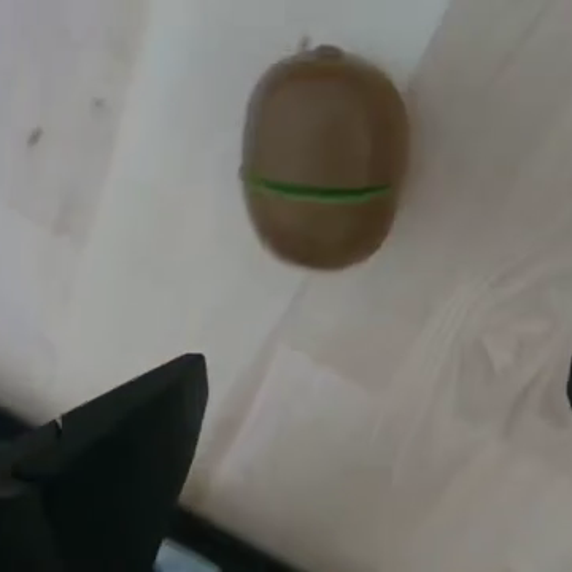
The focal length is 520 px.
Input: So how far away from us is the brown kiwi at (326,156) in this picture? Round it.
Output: 14 centimetres
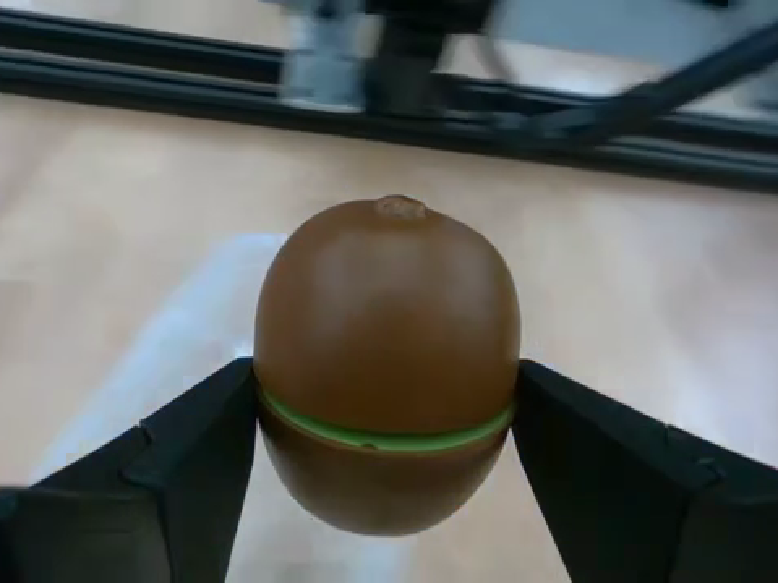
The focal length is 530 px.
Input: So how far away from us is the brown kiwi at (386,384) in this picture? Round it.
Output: 8 centimetres
